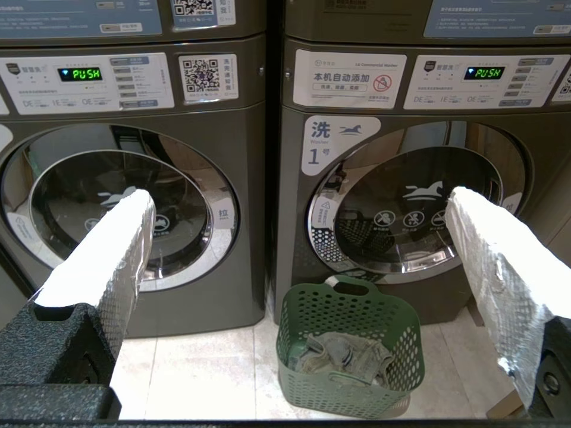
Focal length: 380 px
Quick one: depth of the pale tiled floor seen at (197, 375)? 1.23 meters
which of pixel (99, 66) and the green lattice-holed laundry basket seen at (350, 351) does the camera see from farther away the green lattice-holed laundry basket seen at (350, 351)
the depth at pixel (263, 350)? 1.30 meters
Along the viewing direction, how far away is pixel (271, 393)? 1.20 meters
